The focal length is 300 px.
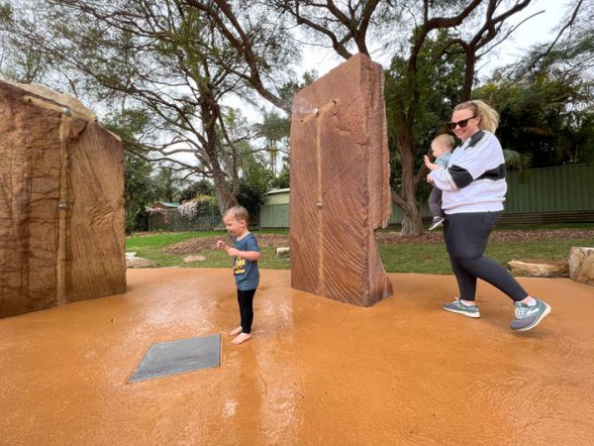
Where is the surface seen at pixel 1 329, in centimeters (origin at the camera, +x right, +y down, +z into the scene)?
(-225, 81, 229)

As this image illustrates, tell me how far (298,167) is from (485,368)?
254 centimetres

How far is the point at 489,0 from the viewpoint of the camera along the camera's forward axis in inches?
267

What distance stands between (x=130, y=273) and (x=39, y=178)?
2534mm

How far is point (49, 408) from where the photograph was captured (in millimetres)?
1267

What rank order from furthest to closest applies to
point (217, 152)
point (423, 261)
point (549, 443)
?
point (217, 152)
point (423, 261)
point (549, 443)

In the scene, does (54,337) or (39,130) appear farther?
(39,130)

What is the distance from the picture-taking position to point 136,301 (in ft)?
9.96

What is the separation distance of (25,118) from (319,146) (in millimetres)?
2700

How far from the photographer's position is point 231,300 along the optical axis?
2.99m

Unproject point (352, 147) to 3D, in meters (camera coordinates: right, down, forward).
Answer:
(0.51, -0.69, 2.73)

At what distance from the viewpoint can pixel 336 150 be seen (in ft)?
9.56

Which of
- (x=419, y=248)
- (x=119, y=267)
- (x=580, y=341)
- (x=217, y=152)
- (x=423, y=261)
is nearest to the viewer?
(x=580, y=341)

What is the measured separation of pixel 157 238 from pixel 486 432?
12651 mm

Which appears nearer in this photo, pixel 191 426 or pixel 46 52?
pixel 191 426

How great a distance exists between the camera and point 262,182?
17.0 metres

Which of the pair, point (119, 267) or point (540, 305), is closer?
point (540, 305)

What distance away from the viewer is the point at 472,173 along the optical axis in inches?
81.1

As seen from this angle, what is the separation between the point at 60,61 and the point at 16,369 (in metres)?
8.75

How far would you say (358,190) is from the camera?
267cm

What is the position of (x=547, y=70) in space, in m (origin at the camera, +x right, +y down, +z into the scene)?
(6.72, -4.07, 8.05)

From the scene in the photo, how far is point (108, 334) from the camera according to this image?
2.14 meters

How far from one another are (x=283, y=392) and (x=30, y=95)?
3354mm
